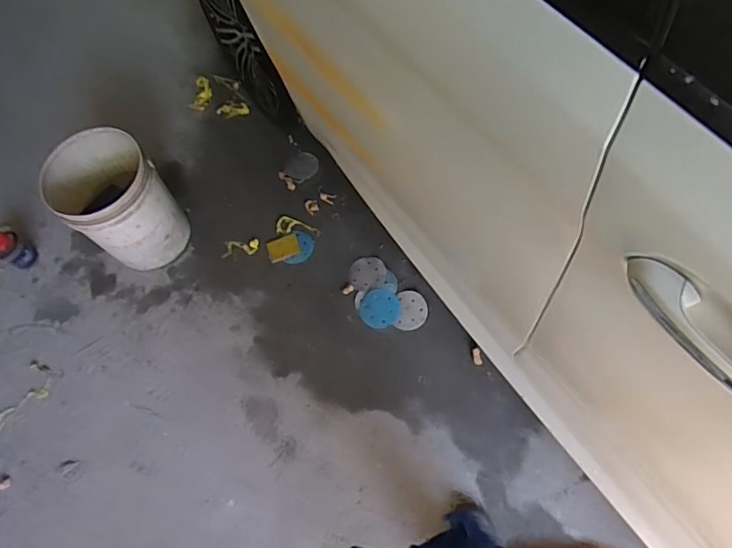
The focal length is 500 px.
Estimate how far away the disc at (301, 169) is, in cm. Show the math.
Edges: (314, 155), (294, 181)
True size ≈ 12.2 cm
Size in the image = √((314 − 294)² + (181 − 155)²) = 33 px
Distance from the camera = focal length × true size ÷ size in the image = 500 × 12.2 ÷ 33 = 184.8 cm
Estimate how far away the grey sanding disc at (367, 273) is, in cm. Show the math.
Edges: (348, 273), (386, 273)
True size ≈ 12.2 cm
Size in the image = 386 − 348 = 38 px
Distance from the camera = focal length × true size ÷ size in the image = 500 × 12.2 ÷ 38 = 160.5 cm
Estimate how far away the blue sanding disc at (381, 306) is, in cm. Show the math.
Edges: (357, 309), (400, 309)
True size ≈ 12.9 cm
Size in the image = 400 − 357 = 43 px
Distance from the camera = focal length × true size ÷ size in the image = 500 × 12.9 ÷ 43 = 150.0 cm
